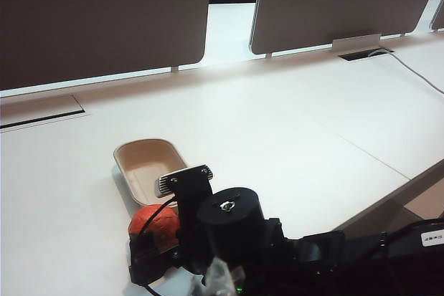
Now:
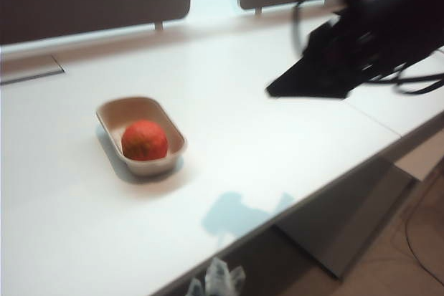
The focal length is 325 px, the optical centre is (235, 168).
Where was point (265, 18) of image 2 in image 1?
[275, 62]
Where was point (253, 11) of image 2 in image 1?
[264, 56]
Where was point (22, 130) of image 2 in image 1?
[41, 168]
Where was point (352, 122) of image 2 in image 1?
[362, 166]
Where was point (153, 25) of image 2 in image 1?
[169, 68]
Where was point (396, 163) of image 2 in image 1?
[405, 205]
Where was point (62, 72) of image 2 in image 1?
[83, 111]
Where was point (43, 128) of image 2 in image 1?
[61, 167]
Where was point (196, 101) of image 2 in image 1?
[208, 142]
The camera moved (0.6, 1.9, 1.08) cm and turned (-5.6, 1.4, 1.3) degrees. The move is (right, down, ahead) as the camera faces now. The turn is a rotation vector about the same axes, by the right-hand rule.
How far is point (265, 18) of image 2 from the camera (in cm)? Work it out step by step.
Match in image 1: (275, 62)
Lens distortion: small
Without the rotation = (275, 62) rotated by (5.6, -1.4, -1.3) degrees = (265, 25)
Disparity in y = 25 - 18 = 7 px, too small to triangulate
Depth ~ 114.4 cm
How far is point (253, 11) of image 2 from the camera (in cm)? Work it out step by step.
Match in image 1: (264, 56)
Lens distortion: small
Without the rotation = (264, 56) rotated by (5.6, -1.4, -1.3) degrees = (254, 19)
Disparity in y = 19 - 11 = 8 px, too small to triangulate
Depth ~ 117.5 cm
